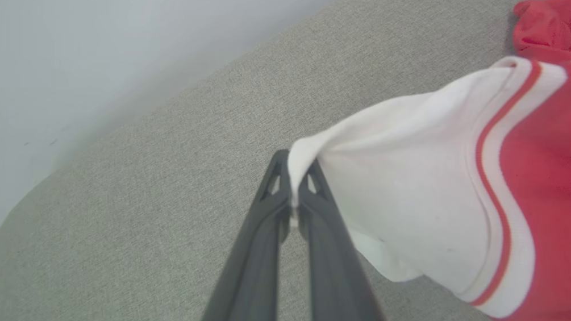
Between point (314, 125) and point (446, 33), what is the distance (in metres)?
0.15

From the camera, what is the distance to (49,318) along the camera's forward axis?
10.27 inches

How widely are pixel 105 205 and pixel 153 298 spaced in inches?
4.33

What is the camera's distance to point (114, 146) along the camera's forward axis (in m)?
0.32

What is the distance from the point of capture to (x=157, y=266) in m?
0.24

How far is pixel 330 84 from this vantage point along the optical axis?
10.13 inches

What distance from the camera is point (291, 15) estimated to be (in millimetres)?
458

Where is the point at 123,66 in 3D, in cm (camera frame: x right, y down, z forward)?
(-25.8, -15.1, 44.7)

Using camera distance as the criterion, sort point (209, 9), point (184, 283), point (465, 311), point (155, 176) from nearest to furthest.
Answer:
1. point (465, 311)
2. point (184, 283)
3. point (155, 176)
4. point (209, 9)

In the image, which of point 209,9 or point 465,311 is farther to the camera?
point 209,9

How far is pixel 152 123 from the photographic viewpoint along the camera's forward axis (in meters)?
0.31

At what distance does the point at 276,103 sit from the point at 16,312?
320mm

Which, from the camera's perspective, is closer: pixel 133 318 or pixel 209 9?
pixel 133 318

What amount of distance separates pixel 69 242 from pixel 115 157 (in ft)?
0.30

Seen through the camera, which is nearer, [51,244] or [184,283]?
[184,283]

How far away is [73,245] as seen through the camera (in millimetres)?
281

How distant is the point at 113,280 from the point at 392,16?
0.36 m

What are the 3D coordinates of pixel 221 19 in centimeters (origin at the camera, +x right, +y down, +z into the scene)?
(-10.1, -22.1, 42.7)

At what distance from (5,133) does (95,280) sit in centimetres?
41.9

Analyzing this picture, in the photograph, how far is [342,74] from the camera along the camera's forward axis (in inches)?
10.14

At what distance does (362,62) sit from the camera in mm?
257

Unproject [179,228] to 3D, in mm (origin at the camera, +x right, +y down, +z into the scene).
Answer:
(-91, 57, 249)

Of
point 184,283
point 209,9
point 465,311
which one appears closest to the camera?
point 465,311
